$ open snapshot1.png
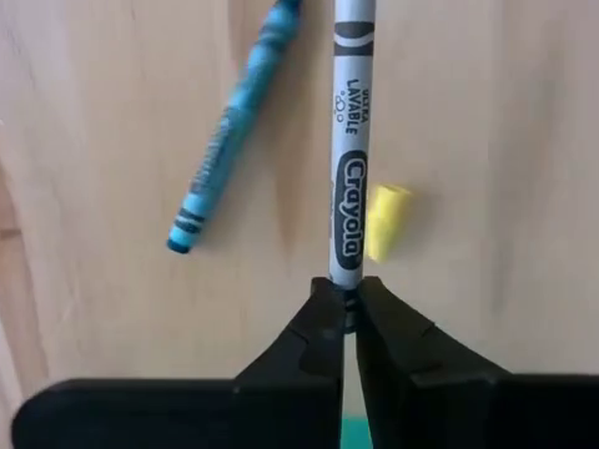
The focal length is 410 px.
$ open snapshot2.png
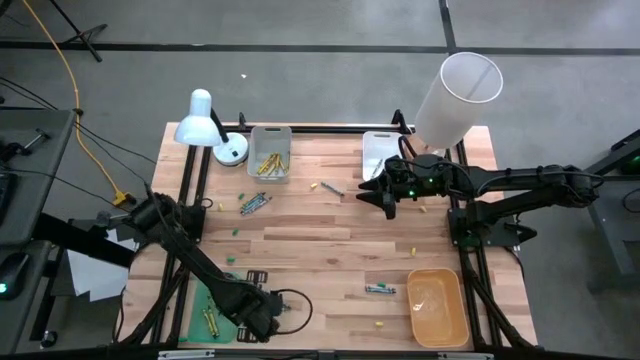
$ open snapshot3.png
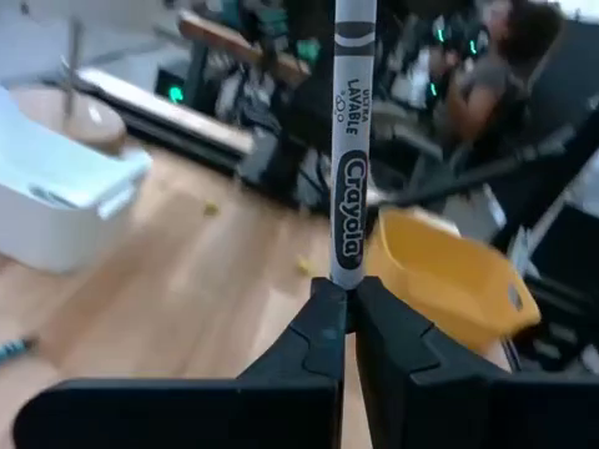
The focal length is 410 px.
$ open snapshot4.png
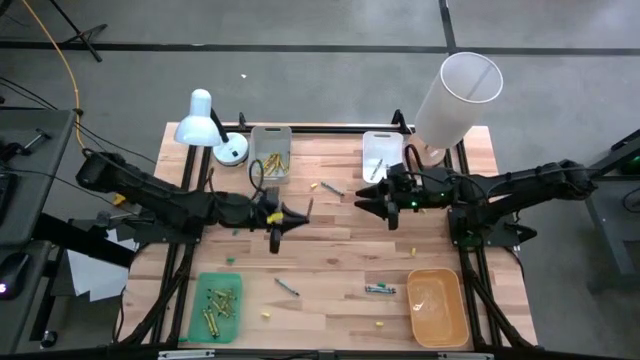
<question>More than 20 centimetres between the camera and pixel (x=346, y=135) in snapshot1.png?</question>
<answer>nope</answer>
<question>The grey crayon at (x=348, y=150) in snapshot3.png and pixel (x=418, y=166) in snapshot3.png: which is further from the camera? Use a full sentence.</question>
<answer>In terms of distance to the camera, between the grey crayon at (x=348, y=150) in snapshot3.png and pixel (x=418, y=166) in snapshot3.png the larger belongs to pixel (x=418, y=166) in snapshot3.png.</answer>
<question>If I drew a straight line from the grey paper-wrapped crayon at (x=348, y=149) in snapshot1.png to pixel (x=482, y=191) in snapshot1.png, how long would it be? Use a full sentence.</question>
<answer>The grey paper-wrapped crayon at (x=348, y=149) in snapshot1.png and pixel (x=482, y=191) in snapshot1.png are 6.9 centimetres apart.</answer>
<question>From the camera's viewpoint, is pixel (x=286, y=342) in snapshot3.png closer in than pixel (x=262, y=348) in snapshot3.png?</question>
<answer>yep</answer>
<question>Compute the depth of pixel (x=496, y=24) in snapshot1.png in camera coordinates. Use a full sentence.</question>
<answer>The estimated depth of pixel (x=496, y=24) in snapshot1.png from the camera is 12.3 centimetres.</answer>
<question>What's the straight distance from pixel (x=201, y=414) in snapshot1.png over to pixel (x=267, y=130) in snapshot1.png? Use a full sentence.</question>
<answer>The distance of pixel (x=201, y=414) in snapshot1.png from pixel (x=267, y=130) in snapshot1.png is about 10.6 centimetres.</answer>
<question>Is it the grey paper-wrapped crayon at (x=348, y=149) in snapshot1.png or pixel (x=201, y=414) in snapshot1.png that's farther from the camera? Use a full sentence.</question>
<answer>As for the grey paper-wrapped crayon at (x=348, y=149) in snapshot1.png and pixel (x=201, y=414) in snapshot1.png, the farther away is the grey paper-wrapped crayon at (x=348, y=149) in snapshot1.png.</answer>
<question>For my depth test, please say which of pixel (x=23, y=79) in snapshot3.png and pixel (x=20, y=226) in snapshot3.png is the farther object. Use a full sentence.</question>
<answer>From the camera's viewpoint, the farther of pixel (x=23, y=79) in snapshot3.png and pixel (x=20, y=226) in snapshot3.png is pixel (x=23, y=79) in snapshot3.png.</answer>
